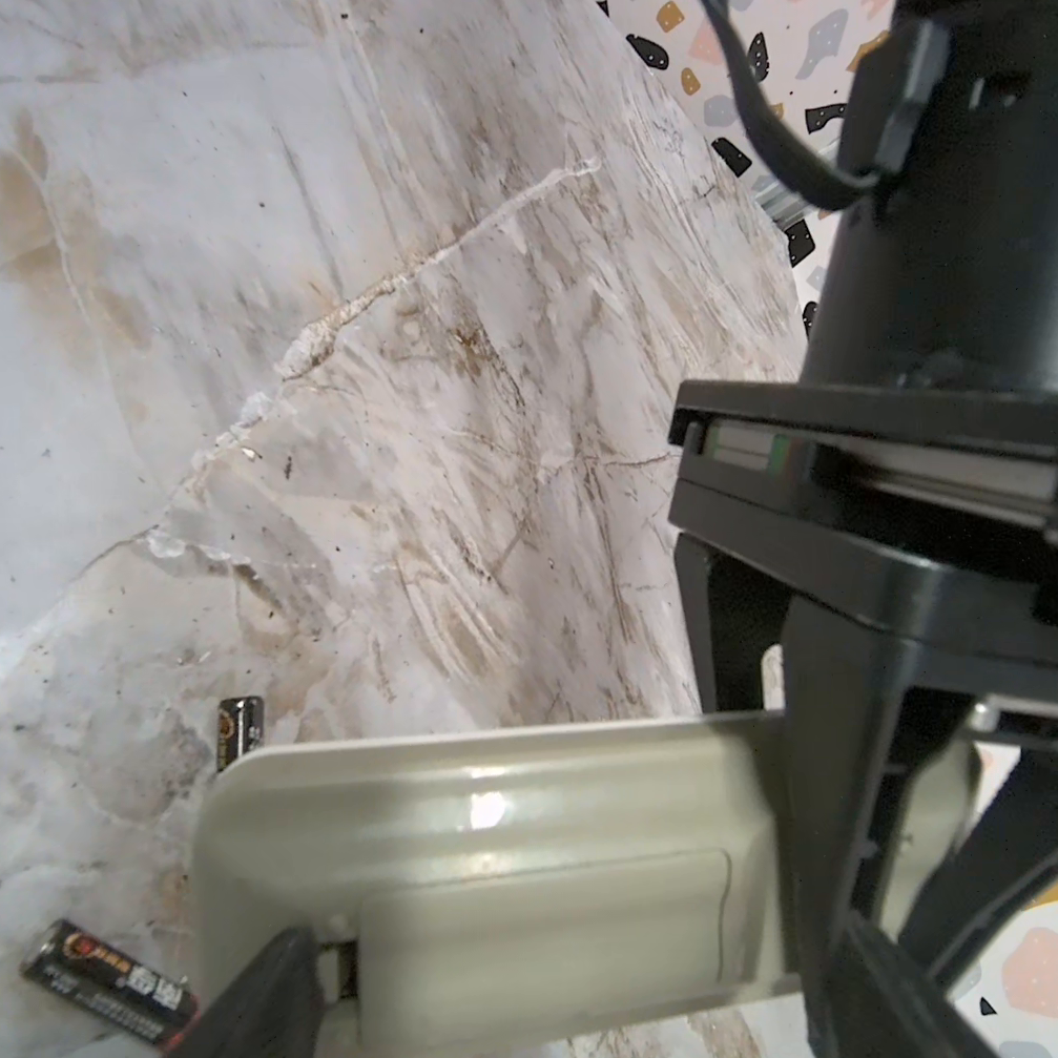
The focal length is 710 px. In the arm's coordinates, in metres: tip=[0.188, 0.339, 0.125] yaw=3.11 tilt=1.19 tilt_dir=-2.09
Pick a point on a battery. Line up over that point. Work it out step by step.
Battery: at (74, 966)
Where the gripper would land: (516, 963)
Offset right in the picture ~ -0.026 m
Offset up in the picture ~ 0.000 m
Picture right, in the arm's axes = (cos(yaw), sin(yaw)) = (cos(3.11), sin(3.11)) = (-1.000, 0.032)
Picture up, in the arm's axes = (-sin(yaw), cos(yaw)) = (-0.032, -1.000)
Move = offset right * picture right + offset up * picture up = -0.026 * (-1.000, 0.032) + 0.000 * (-0.032, -1.000) = (0.026, -0.001) m
Goal = tip + move = (0.188, 0.339) + (0.026, -0.001) = (0.214, 0.338) m
Length of the move = sqrt(0.026**2 + (-0.001)**2) = 0.026 m
Already lined up (within 0.02 m)? 0.026 >= 0.02, so no
